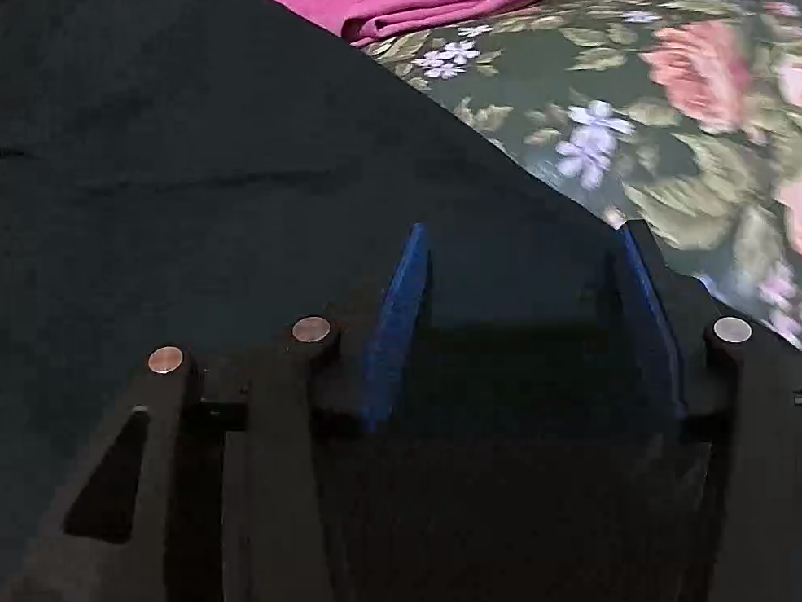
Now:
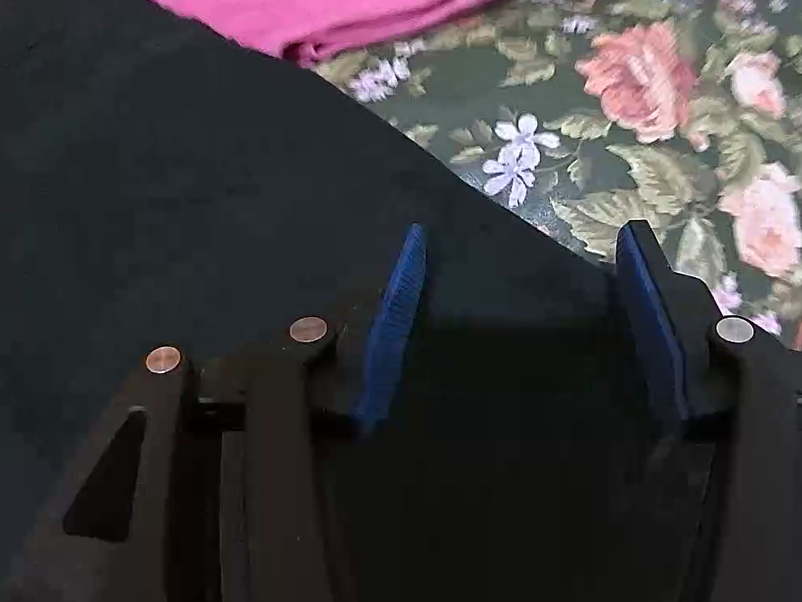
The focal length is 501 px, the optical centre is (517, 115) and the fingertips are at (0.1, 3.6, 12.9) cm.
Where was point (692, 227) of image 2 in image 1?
[751, 215]
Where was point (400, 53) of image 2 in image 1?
[464, 34]
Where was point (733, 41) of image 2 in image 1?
[780, 43]
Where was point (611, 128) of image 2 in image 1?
[676, 116]
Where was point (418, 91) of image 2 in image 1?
[489, 71]
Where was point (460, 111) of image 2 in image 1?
[532, 93]
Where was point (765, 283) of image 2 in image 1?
out of view
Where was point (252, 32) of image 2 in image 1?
[302, 9]
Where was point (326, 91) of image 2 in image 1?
[374, 70]
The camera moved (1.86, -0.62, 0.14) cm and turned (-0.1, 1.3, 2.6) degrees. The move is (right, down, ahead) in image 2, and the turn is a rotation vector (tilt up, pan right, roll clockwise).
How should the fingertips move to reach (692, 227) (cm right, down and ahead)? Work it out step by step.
Match in image 1: (751, 215)
Lens distortion: too large to triangulate
Depth by eye ≈ 14.6 cm
Right of the camera ≈ 5.4 cm
Down from the camera ≈ 3.5 cm
Offset = (right, down, depth) - fingertips = (5.4, 3.5, 14.6) - (0.1, 3.6, 12.9) = (5.3, -0.1, 1.7) cm
Would the fingertips close on that exact spot? no
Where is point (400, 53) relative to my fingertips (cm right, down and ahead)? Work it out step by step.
Match in image 1: (464, 34)
Lens distortion: small
Corrected for the turn = (464, 34) rotated by (0.1, -1.3, -2.6) degrees = (449, 36)
Shift in x = 449 - 400 = 49 px
Pixels from centre = 449 - 517 = -68 px
Depth = (focal length * move right - pixels from centre * move ahead) / shift = (501 * 1.86 - (-68) * 0.14) / 49 = (931.86 - (-9.52)) / 49 = 941.38 / 49 = 19.2 cm
Right of the camera = (x - centre x) * depth / focal length = (400 - 517) * 19.2 / 501 = -4.5 cm
Down from the camera = (y - centre y) * depth / focal length = (53 - 115) * 19.2 / 501 = -2.4 cm
Offset = (right, down, depth) - fingertips = (-4.5, -2.4, 19.2) - (0.1, 3.6, 12.9) = (-4.6, -6.0, 6.3) cm
Would the fingertips close on that exact spot? no
